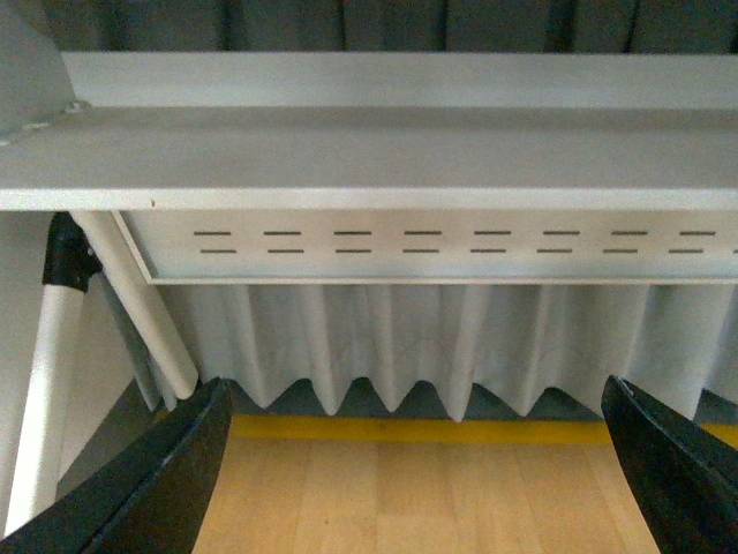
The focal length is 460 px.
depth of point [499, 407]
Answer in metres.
0.838 m
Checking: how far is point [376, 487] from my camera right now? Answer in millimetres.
719 mm
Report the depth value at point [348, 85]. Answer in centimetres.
50.9 cm
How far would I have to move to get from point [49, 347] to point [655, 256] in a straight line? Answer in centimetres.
75.3 cm
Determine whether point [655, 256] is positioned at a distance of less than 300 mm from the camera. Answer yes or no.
No
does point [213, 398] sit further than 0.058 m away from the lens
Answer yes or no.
Yes
